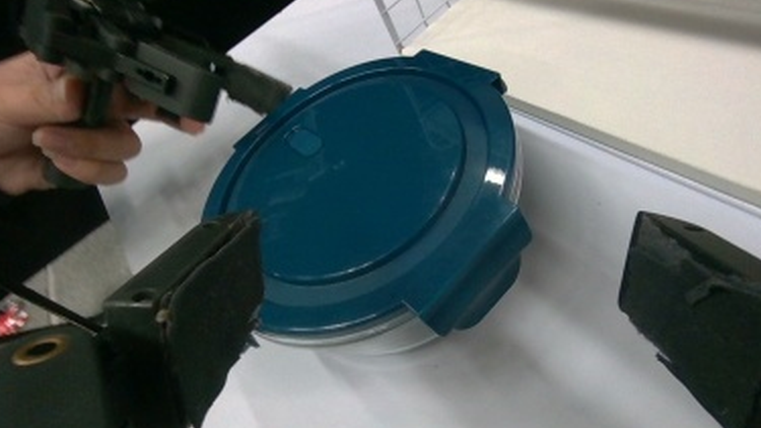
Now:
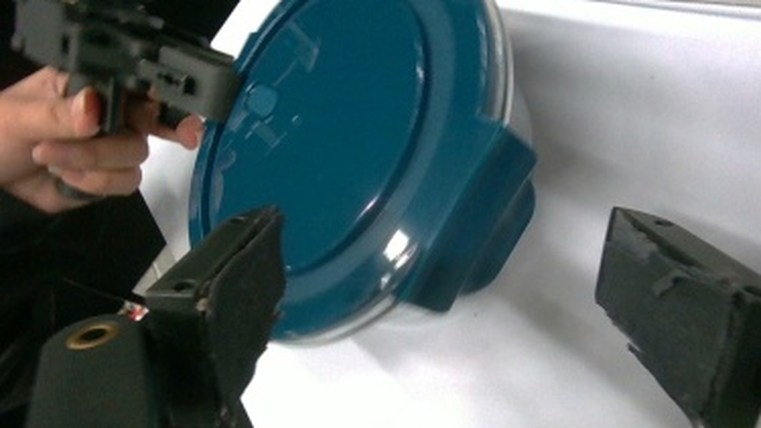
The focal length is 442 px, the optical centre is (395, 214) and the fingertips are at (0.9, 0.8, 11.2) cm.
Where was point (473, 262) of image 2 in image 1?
[469, 306]
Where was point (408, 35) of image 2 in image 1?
[450, 130]
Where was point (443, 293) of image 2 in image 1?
[447, 322]
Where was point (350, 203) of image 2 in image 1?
[378, 240]
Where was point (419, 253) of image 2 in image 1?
[434, 288]
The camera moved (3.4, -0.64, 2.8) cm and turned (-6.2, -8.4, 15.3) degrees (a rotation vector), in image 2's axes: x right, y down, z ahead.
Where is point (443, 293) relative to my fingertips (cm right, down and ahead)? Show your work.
Match in image 1: (447, 322)
Lens distortion: small
Without the rotation = (447, 322) rotated by (6.2, 8.4, -15.3) degrees = (533, 249)
Parallax in x = 533 - 443 = 90 px
Pixels from centre = 533 - 395 = 138 px
Depth = (focal length * move right - pixels from centre * move ahead) / parallax = (442 * 3.4 - 138 * 2.8) / 90 = (1502.8 - 386.4) / 90 = 1116.4 / 90 = 12.4 cm
Right of the camera = (x - centre x) * depth / focal length = (443 - 395) * 12.4 / 442 = 1.3 cm
Down from the camera = (y - centre y) * depth / focal length = (293 - 214) * 12.4 / 442 = 2.2 cm
From the fingertips = (right, down, depth) - fingertips = (1.3, 2.2, 12.4) - (0.9, 0.8, 11.2) = (0.4, 1.4, 1.2) cm
Between the fingers? maybe
